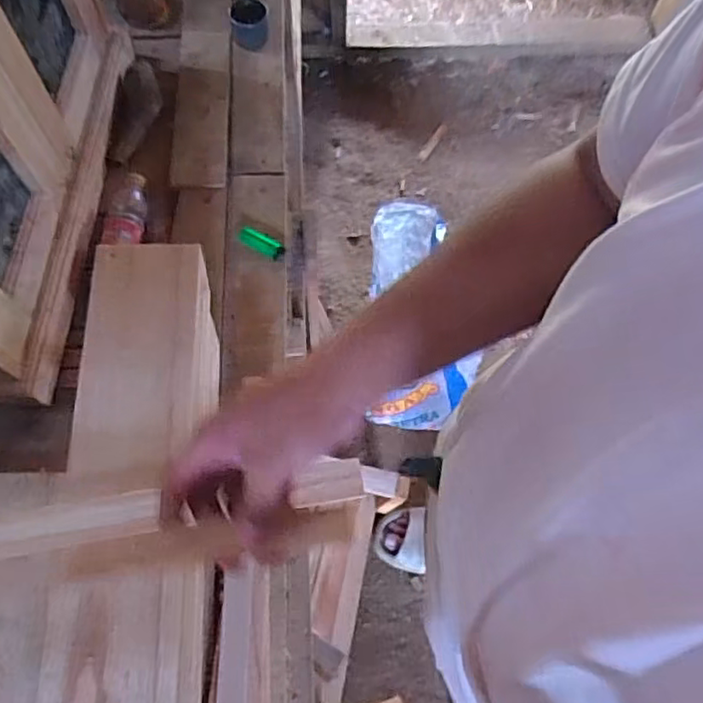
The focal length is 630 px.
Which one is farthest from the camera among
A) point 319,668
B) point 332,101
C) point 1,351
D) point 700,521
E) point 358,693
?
point 332,101

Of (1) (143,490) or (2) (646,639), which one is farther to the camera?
(1) (143,490)

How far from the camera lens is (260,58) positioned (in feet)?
3.23

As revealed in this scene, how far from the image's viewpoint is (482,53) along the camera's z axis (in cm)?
174.5

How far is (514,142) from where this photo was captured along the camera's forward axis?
1.72 m

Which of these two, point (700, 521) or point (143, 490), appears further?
point (143, 490)

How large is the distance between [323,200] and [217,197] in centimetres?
72.5

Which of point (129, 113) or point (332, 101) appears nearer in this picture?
point (129, 113)

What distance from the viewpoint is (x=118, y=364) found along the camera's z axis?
61.6 cm

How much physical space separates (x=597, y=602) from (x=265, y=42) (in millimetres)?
963

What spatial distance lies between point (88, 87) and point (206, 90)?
18.0 cm

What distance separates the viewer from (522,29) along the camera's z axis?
1.75 meters

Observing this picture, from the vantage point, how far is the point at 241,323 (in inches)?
34.00

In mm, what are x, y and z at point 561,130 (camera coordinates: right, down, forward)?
(569, -605, 1704)

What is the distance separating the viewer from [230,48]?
0.97 meters

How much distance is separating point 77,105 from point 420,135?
3.506 ft

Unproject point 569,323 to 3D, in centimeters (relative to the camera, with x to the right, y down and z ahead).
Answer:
(10.9, -1.5, 32.3)

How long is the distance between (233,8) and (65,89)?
303 millimetres

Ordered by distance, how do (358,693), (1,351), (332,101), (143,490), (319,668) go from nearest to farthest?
(143,490) → (1,351) → (319,668) → (358,693) → (332,101)

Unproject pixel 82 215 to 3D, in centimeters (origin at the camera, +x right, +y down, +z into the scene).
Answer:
(-39.0, -19.7, 87.9)

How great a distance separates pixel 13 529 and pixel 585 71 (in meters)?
1.76

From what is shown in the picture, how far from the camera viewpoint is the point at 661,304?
0.855 feet

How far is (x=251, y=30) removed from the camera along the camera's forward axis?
972mm
